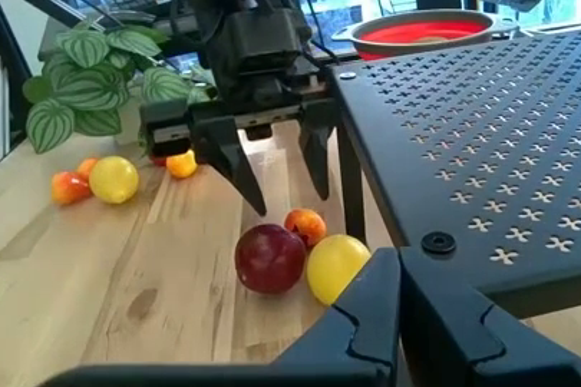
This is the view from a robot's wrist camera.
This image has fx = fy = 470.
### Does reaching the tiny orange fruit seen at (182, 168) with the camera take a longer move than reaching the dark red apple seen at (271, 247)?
Yes.

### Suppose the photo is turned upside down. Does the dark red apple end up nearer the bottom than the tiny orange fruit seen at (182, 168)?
No.

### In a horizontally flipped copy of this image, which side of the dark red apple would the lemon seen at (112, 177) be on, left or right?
Right.

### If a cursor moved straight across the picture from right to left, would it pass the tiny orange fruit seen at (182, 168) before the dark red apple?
No.

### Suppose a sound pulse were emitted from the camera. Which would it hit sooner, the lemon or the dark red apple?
The dark red apple.

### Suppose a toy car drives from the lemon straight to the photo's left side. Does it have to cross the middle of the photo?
No.

